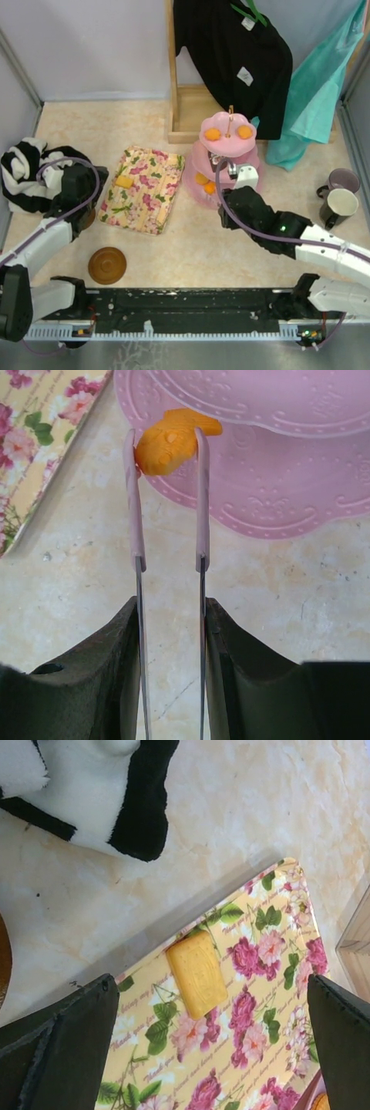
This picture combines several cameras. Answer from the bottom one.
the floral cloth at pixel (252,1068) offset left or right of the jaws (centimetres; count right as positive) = 3
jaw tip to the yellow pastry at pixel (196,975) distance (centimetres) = 10
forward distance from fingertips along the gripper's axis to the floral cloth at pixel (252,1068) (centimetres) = 3
